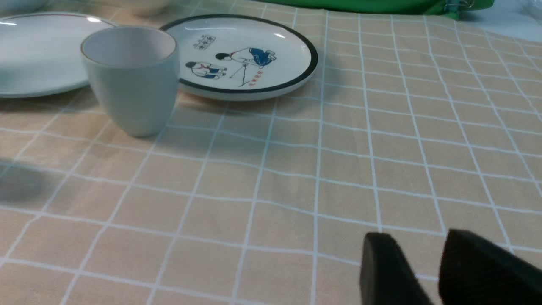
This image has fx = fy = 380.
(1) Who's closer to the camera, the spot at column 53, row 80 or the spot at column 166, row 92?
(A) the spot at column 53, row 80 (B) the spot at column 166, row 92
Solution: (B) the spot at column 166, row 92
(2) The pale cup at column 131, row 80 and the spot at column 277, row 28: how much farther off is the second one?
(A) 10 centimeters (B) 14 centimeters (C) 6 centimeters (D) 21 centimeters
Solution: (D) 21 centimeters
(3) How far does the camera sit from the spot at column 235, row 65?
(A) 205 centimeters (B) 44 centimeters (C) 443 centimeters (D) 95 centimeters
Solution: (B) 44 centimeters
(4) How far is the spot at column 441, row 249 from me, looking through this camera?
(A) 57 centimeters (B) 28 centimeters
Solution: (B) 28 centimeters
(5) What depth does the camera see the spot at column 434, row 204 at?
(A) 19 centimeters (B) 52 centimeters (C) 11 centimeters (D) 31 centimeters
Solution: (D) 31 centimeters
